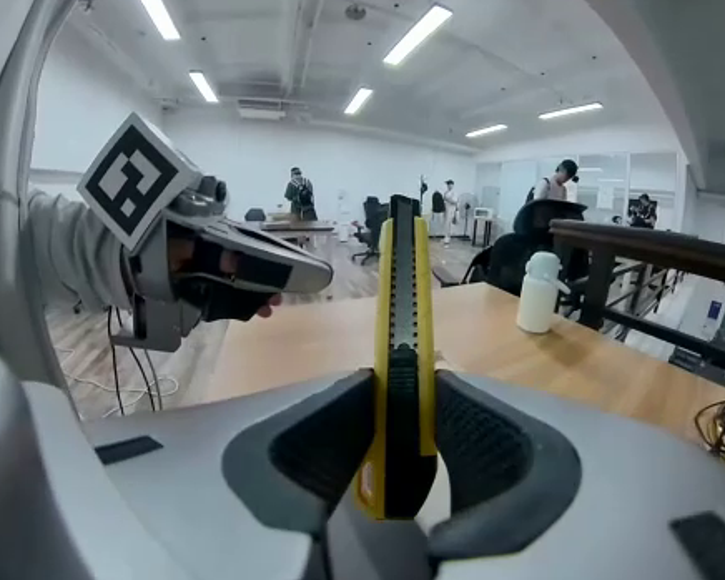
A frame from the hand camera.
(1) How far does the spot at pixel (x=318, y=308) lie from the point of view of this shot?
Solution: Around 0.7 meters
(2) Is it the spot at pixel (x=369, y=280) or the spot at pixel (x=303, y=226) that's closer to the camera?
Solution: The spot at pixel (x=303, y=226)
(3) Is it the case that the spot at pixel (x=398, y=103) is closer to the camera than the spot at pixel (x=301, y=280)? (Y/N)
Solution: N
(4) Give me the depth of the spot at pixel (x=478, y=290).
Solution: Around 0.8 meters
(5) Give me the depth of the spot at pixel (x=398, y=29).
Solution: Around 2.3 meters
(6) Measure the straight-line distance from the spot at pixel (x=369, y=280) to the spot at pixel (x=318, y=308).
Solution: Around 2.6 meters
